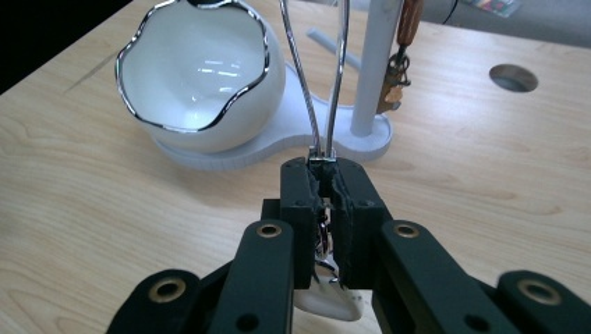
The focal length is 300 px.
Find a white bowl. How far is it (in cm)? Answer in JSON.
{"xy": [201, 77], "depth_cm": 29.0}
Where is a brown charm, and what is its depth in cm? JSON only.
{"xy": [400, 56], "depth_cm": 22.2}
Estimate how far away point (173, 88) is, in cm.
29.1
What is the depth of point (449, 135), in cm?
29.3
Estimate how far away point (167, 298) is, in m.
0.055
